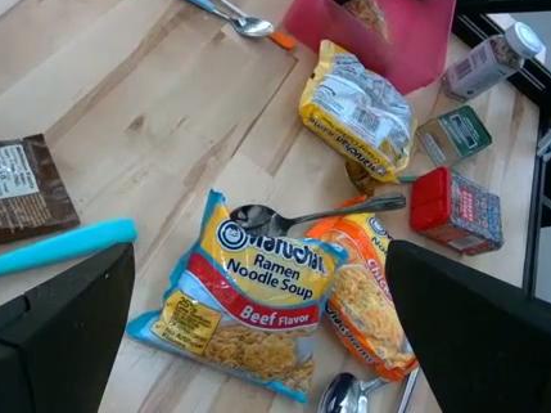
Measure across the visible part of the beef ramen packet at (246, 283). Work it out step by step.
Physical size ≈ 9.8 cm
Endpoints: (215, 366), (265, 235)
Size in the image = √((265 − 215)² + (366 − 235)²) = 140 px
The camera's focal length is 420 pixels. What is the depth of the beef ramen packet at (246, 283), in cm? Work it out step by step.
Depth = focal length × physical size ÷ size in the image = 420 × 9.8 ÷ 140 = 29.4 cm
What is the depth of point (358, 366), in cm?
35.2
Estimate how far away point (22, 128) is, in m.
0.317
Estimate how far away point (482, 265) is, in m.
0.464
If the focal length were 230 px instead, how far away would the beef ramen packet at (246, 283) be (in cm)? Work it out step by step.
Depth = focal length × physical size ÷ size in the image = 230 × 9.8 ÷ 140 = 16.1 cm
